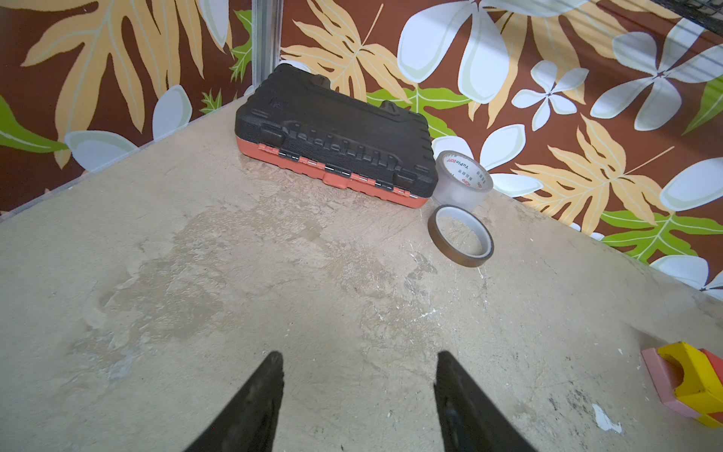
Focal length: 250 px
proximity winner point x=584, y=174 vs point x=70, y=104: Point x=70, y=104
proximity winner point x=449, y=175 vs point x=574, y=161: Point x=449, y=175
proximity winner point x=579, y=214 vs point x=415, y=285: Point x=415, y=285
